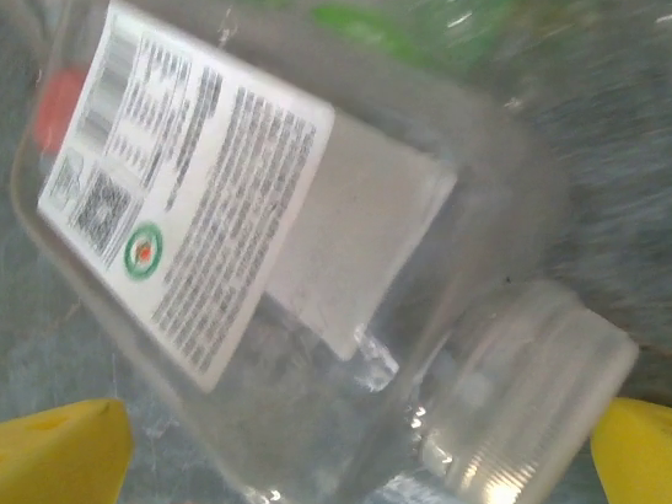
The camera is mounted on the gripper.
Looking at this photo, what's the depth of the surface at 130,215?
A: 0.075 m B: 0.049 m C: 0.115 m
C
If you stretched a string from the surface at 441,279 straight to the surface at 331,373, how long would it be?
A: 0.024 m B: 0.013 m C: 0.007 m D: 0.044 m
A
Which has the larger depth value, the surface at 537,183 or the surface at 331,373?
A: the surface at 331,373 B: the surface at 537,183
B
